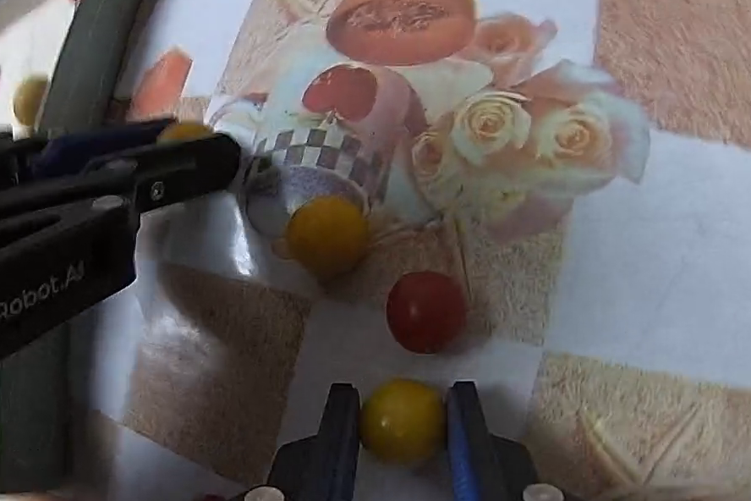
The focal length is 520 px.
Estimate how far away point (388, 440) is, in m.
0.115
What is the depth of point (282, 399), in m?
0.146
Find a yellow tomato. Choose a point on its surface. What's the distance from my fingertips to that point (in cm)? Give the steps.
Where the fingertips would meet: at (403, 413), depth ≈ 12.9 cm
Yellow tomato: at (402, 421), depth ≈ 11.5 cm
Ahead = object depth - fingertip depth = 11.5 - 12.9 = -1.4 cm
Right of the fingertips ≈ 0.0 cm
Down from the fingertips ≈ -0.2 cm
Total distance = √(ahead² + right² + down²) = √((-1.4)² + 0.0² + (-0.2)²) = 1.4 cm
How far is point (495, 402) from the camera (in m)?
0.127
